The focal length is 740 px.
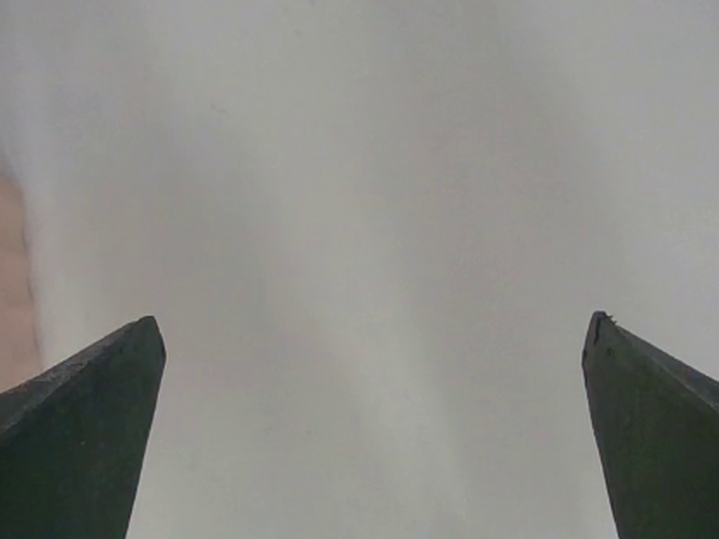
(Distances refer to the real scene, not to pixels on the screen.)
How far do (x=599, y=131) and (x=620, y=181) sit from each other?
2.9cm

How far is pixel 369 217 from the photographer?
40.7cm

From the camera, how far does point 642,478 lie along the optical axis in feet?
0.38

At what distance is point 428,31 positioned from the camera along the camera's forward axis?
15.98 inches

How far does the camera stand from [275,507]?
0.41 meters

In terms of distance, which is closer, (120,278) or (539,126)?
(539,126)

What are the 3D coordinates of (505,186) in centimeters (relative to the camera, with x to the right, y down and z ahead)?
(7.9, -4.5, 39.8)

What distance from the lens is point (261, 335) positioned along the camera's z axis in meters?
0.41

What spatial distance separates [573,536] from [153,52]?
1.162 ft

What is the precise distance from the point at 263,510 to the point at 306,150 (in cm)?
20.0

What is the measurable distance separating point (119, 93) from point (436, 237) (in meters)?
0.20

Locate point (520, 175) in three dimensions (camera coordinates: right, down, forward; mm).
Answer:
(87, -51, 397)

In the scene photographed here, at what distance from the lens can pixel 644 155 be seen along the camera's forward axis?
0.39m

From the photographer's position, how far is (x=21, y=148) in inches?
17.13

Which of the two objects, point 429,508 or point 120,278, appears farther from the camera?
point 120,278

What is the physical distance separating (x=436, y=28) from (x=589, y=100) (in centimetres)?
9.2

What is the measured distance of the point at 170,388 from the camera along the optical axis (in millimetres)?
419

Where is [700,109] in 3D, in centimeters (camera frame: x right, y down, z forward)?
(18.2, -8.5, 38.6)

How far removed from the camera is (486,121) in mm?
400

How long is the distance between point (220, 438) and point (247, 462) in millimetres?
20
